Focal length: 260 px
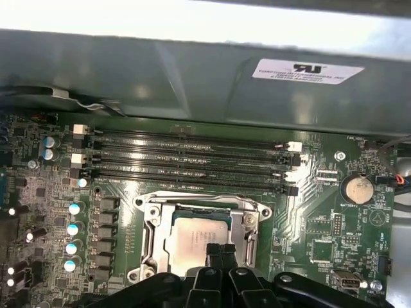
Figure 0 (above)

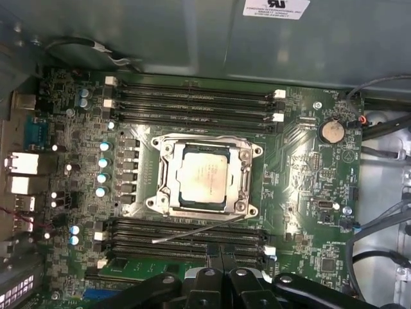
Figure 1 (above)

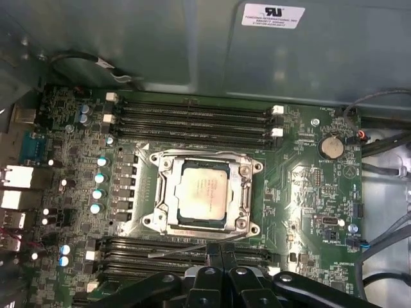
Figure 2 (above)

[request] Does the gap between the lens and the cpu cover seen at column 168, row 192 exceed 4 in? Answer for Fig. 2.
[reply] yes
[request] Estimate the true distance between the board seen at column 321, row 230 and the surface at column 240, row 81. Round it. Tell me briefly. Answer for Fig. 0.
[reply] About 6 in.
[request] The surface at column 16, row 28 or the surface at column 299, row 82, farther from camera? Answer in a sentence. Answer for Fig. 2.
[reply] The surface at column 299, row 82 is more distant.
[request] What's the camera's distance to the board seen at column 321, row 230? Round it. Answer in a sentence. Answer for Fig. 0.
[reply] It's about 7 in away.
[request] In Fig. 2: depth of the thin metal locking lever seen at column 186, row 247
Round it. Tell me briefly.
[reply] 9 in.
